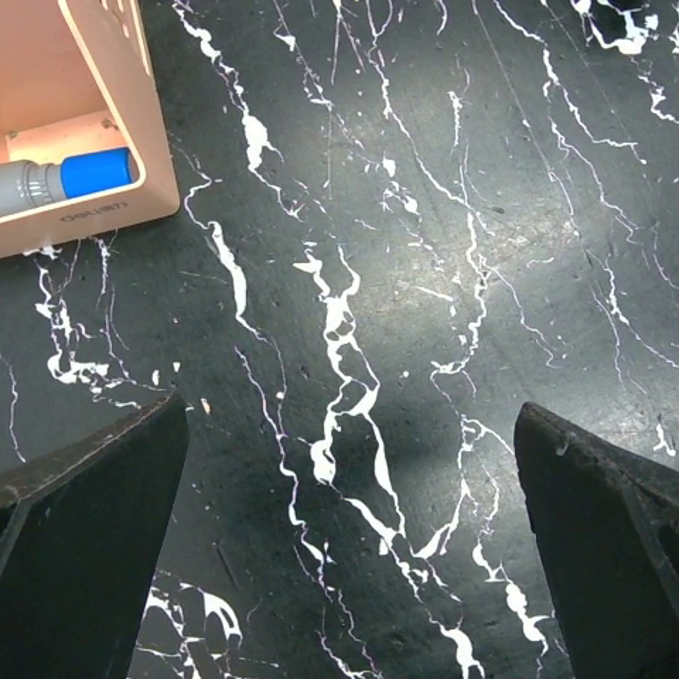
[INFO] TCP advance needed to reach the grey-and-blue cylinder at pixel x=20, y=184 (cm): 13
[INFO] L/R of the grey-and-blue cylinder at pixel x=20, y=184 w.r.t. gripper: left
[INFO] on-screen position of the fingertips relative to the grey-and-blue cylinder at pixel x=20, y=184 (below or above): below
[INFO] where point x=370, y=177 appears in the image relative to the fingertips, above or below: above
